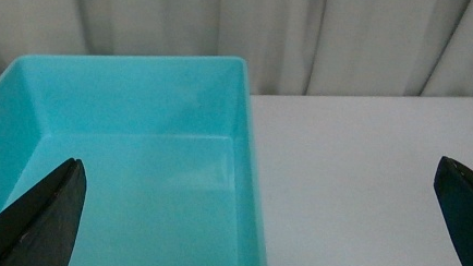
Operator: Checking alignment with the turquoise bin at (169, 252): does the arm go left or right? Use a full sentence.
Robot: In the photo, the turquoise bin at (169, 252) is found to the left of the gripper.
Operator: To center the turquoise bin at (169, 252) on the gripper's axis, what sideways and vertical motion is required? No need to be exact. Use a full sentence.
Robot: In the gripper's frame, pointing the fingers straight at the turquoise bin at (169, 252) calls for a shift of 0.05 metres to the left and 0.25 metres down.
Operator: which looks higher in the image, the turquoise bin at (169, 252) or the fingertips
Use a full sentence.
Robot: The fingertips are higher in the image.
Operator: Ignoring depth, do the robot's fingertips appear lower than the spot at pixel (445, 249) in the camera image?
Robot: No.
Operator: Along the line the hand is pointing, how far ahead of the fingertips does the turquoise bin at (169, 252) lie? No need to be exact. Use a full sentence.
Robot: Ignoring sideways offset, the turquoise bin at (169, 252) is ahead of the fingertips along the tool axis by 0.16 metres.
